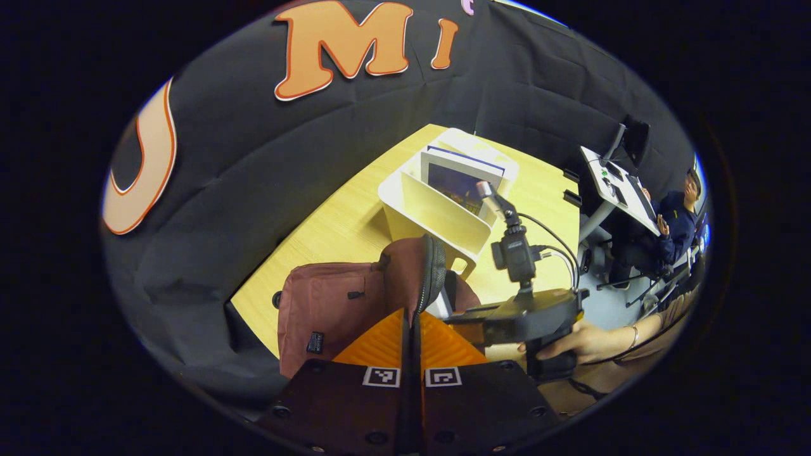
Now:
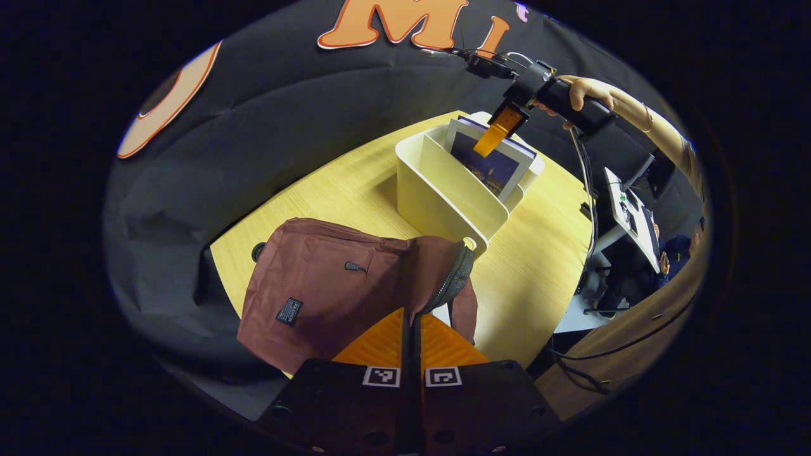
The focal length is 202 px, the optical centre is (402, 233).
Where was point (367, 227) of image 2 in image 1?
[366, 260]
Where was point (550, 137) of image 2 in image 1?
[523, 129]
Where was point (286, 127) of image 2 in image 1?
[273, 186]
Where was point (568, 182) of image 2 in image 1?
[546, 173]
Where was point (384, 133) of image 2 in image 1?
[365, 166]
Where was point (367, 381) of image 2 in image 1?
on the gripper
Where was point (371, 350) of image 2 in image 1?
on the gripper
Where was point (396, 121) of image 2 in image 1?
[373, 152]
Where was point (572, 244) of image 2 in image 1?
[561, 237]
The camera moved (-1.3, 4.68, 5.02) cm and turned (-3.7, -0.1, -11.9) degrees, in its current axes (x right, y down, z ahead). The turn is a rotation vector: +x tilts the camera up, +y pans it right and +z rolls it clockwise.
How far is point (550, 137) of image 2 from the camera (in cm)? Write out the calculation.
Match in image 1: (523, 129)
Lens distortion: too large to triangulate
Depth by eye ≈ 90.9 cm
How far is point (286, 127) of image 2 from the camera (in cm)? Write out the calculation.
Match in image 1: (273, 186)
Lens distortion: too large to triangulate
Depth by eye ≈ 30.8 cm
